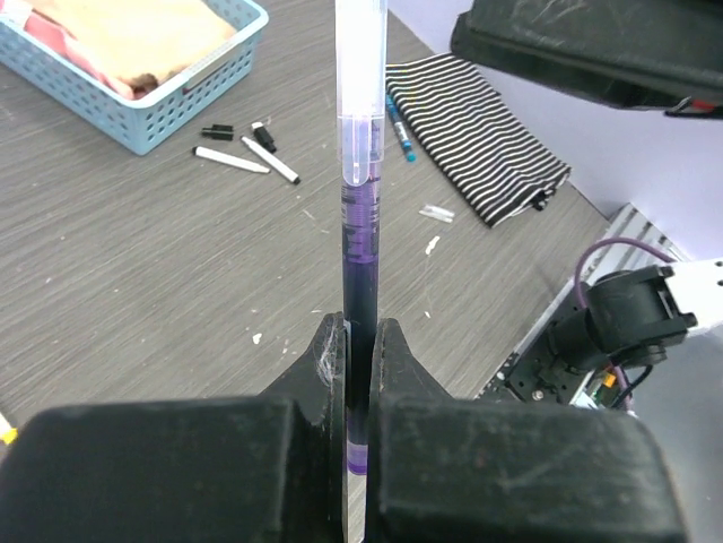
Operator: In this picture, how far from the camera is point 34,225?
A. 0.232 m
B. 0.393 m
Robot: B
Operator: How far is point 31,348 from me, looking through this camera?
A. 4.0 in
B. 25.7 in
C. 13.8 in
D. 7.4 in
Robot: C
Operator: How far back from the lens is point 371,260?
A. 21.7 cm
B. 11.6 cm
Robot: B
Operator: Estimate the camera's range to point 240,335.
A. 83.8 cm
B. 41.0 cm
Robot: B
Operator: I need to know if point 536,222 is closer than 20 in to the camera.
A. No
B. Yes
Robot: A
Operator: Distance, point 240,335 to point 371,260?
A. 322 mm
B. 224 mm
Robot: A
